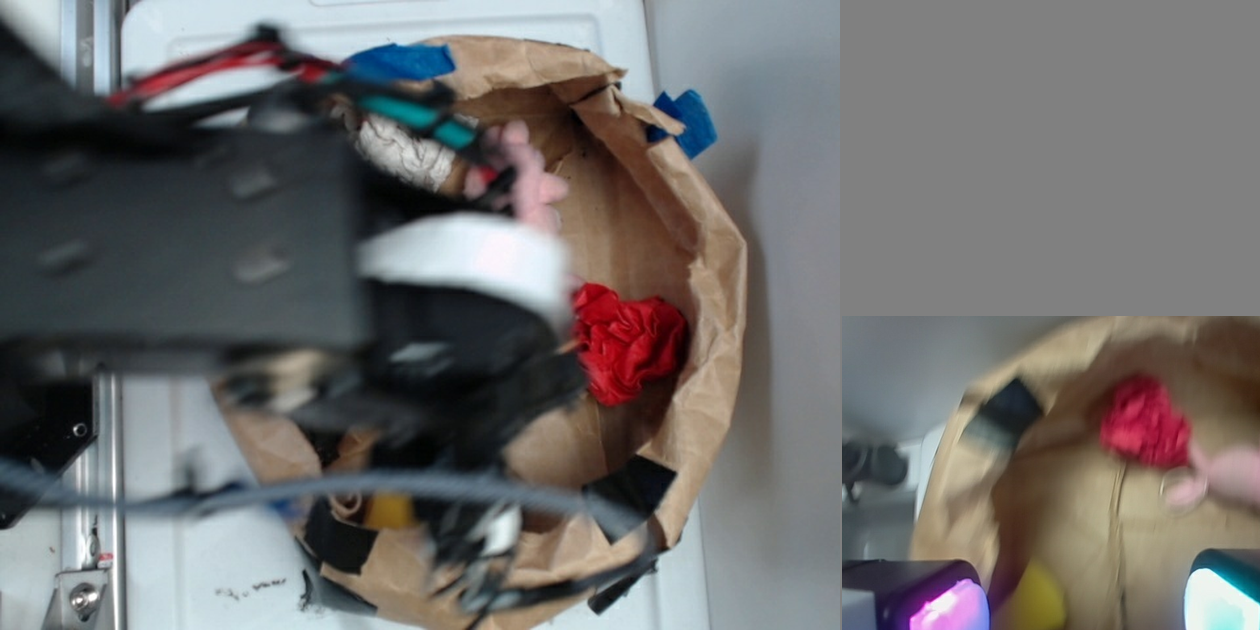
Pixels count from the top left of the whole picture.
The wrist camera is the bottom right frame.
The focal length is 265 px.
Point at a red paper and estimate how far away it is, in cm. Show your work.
Pixel: (1145, 421)
Edges: (1103, 413), (1189, 428)
Size in pixels = √((1189 − 1103)² + (428 − 413)²) = 87 px
Real size ≈ 5.7 cm
Depth = focal length × real size / size in pixels = 265 × 5.7 / 87 = 17.4 cm
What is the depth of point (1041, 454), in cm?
21.6
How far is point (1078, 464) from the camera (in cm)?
20.9
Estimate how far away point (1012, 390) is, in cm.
11.9
